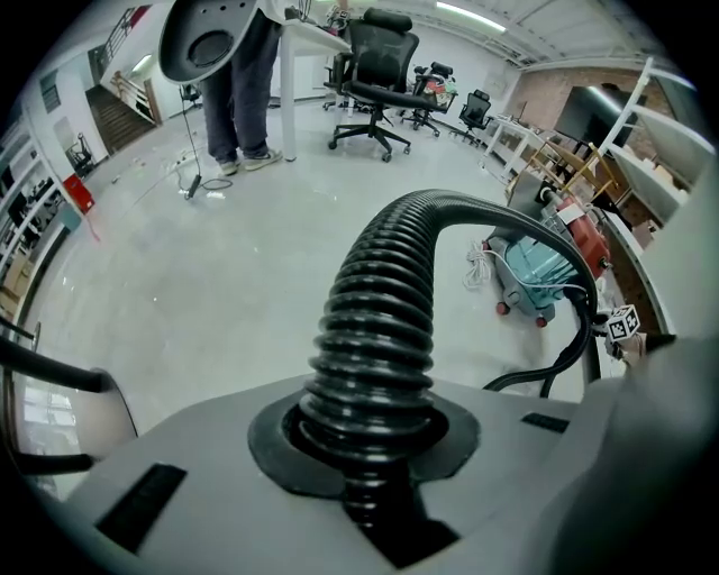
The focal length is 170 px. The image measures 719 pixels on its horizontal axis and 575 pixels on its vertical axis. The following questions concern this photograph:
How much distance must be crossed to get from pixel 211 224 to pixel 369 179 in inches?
29.89

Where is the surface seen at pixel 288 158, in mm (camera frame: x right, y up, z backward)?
(-416, 734, -810)

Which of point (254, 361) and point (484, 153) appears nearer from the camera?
point (254, 361)

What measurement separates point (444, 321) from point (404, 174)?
2.992ft

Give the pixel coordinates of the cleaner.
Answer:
(540, 276)

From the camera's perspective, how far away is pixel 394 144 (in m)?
1.268

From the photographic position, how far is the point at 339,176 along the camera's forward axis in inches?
30.84

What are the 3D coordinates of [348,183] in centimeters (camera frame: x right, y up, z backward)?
(-5.5, 49.8, -75.9)

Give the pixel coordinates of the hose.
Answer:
(387, 293)

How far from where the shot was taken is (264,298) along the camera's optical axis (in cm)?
42.0

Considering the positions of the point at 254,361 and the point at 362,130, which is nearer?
the point at 254,361

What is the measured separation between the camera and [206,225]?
50.6 cm

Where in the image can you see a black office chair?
(376, 67)

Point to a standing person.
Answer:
(243,80)

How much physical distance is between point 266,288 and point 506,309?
2.583ft

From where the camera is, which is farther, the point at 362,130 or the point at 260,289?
the point at 362,130

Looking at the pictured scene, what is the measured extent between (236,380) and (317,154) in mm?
1203

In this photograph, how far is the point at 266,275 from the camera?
1.484 feet

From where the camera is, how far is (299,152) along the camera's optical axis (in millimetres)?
900

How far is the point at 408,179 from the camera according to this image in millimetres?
899

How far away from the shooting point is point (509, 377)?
15.19 inches
